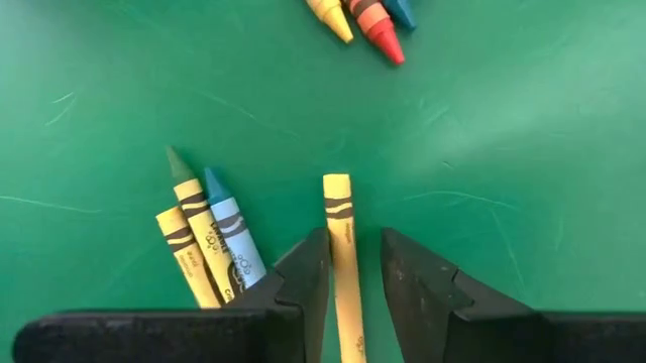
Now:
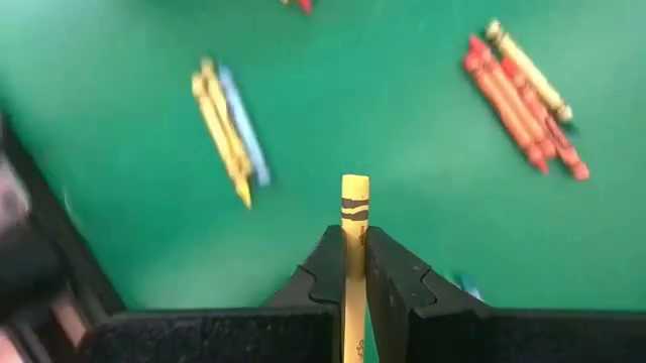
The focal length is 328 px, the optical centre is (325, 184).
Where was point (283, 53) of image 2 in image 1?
[343, 150]
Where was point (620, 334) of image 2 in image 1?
on the gripper
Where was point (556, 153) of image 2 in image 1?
out of view
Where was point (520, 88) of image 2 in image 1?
out of view
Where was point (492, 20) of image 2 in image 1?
out of view
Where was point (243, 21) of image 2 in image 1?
[260, 82]
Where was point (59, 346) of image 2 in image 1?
out of view
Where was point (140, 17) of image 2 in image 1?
[59, 75]
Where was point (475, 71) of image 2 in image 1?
out of view
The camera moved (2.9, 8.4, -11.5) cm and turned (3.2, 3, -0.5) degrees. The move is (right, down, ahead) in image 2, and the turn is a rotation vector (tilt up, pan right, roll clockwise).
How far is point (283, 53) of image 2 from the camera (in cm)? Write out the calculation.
In image 1: (343, 150)
Lens distortion: small
Corrected for the turn = (343, 150) rotated by (-3.2, -3, 0.5) degrees = (326, 169)
Parallax in y = 169 - 53 = 116 px
Pixels from centre = 169 - 184 = -15 px
Depth = (focal length · move down - pixels from centre · move ahead) / parallax = (328 · 8.4 - (-15) · (-11.5)) / 116 = (2755.2 - 172.5) / 116 = 2582.7 / 116 = 22.3 cm
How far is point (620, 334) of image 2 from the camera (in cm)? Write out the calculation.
In image 1: it moves with the camera, so can't triangulate
Estimated depth ≈ 3.6 cm
